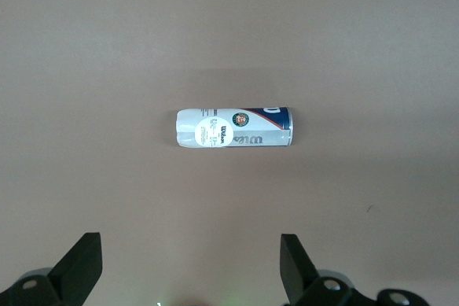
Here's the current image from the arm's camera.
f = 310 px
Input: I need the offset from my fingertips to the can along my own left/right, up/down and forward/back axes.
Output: 0.045 metres to the right, 0.044 metres up, 0.399 metres forward
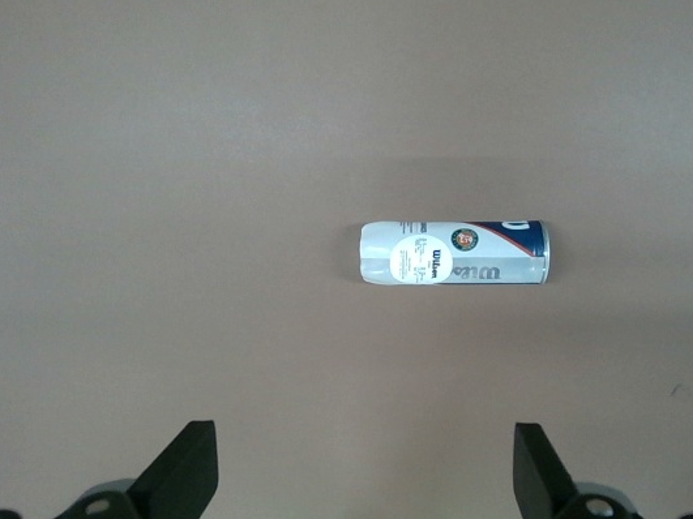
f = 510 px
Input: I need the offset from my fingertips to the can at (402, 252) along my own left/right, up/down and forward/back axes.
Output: 0.016 metres to the right, 0.036 metres up, 0.414 metres forward
